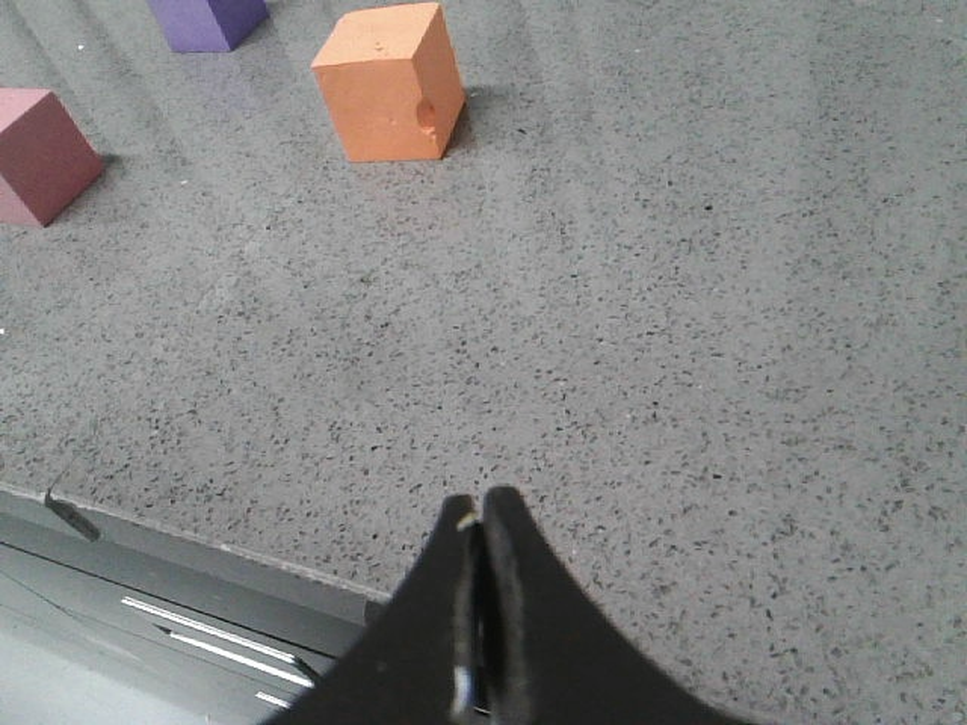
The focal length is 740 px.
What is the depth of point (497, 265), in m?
0.358
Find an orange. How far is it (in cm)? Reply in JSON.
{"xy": [389, 80], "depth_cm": 39.4}
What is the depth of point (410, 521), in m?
0.275
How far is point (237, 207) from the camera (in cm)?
43.7
